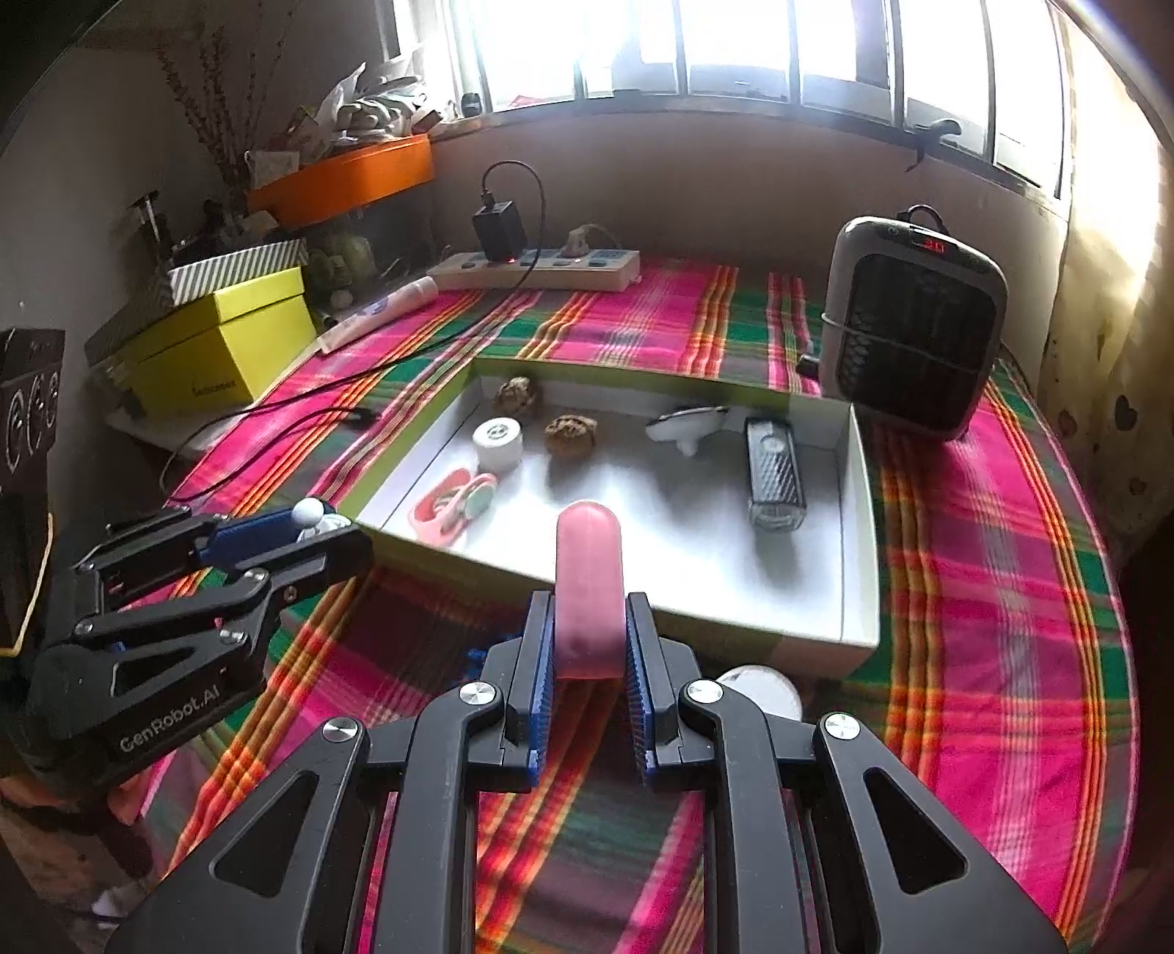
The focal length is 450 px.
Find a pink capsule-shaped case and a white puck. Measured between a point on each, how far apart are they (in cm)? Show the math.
Pink capsule-shaped case: at (588, 587), depth ~ 11.0 cm
White puck: at (499, 442), depth ~ 24.3 cm
Gap in the image plane ~ 6.9 cm
Depth gap = 24.3 - 11.0 = 13.3 cm
Distance = sqrt(gap in the image plane**2 + depth gap**2) = sqrt(6.9**2 + 13.3**2) = 15.0 cm
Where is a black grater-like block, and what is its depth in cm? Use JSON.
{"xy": [771, 470], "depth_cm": 20.5}
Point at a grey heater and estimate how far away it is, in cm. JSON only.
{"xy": [910, 323], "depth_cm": 19.5}
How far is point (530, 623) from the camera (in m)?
0.103
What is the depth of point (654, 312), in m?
0.386
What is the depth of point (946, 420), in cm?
21.2
